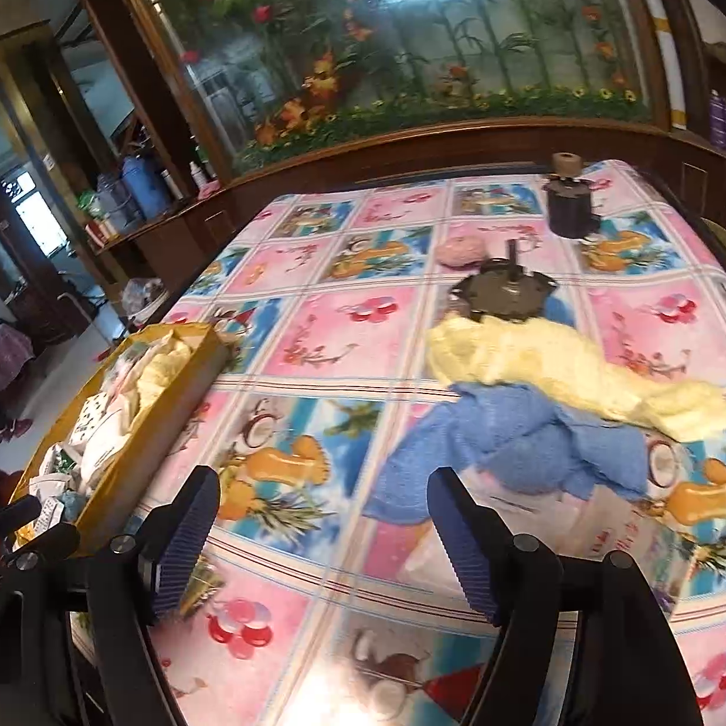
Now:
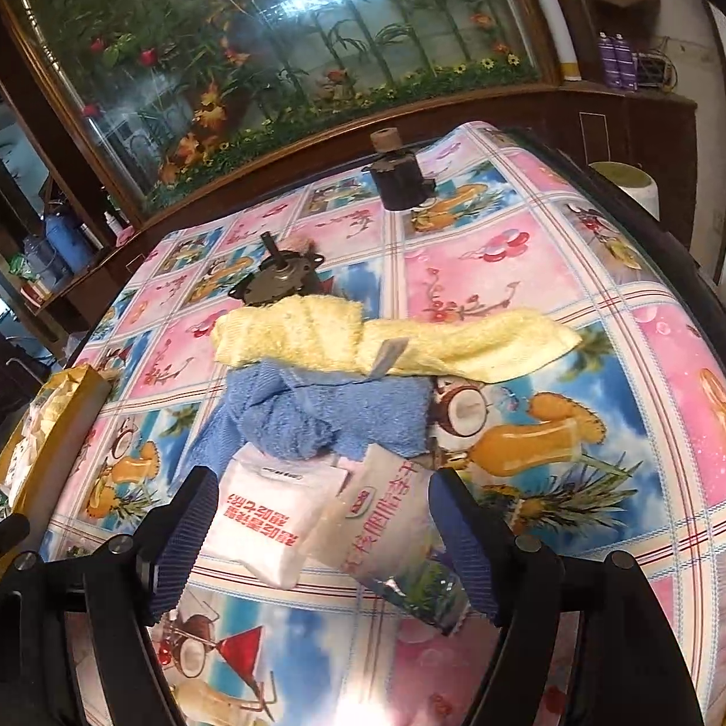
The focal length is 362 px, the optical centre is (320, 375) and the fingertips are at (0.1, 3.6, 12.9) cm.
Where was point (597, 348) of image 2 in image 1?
out of view
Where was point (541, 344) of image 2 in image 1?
[715, 416]
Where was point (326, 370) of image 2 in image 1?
[575, 406]
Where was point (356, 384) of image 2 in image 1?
[608, 428]
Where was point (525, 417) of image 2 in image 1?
[701, 477]
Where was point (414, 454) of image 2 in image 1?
[635, 499]
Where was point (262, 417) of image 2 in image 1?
[529, 449]
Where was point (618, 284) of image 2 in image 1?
out of view
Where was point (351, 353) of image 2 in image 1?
[596, 394]
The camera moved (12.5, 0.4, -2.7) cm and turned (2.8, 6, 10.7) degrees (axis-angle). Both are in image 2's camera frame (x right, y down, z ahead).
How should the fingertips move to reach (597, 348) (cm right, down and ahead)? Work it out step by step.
Match in image 1: out of view, so can't triangulate
Depth by eye ≈ 16.1 cm
Right of the camera ≈ 15.8 cm
Down from the camera ≈ -1.5 cm
Offset = (right, down, depth) − fingertips = (15.8, -1.5, 16.1) − (0.1, 3.6, 12.9) = (15.7, -5.1, 3.2) cm
Would closing now pinch that exact spot? no
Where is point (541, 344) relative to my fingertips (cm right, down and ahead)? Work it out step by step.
Match in image 1: (715, 416)
Lens distortion: too large to triangulate
Depth by eye ≈ 17.8 cm
Right of the camera ≈ 12.6 cm
Down from the camera ≈ -1.8 cm
Offset = (right, down, depth) − fingertips = (12.6, -1.8, 17.8) − (0.1, 3.6, 12.9) = (12.5, -5.4, 4.9) cm
Would closing now pinch that exact spot? no
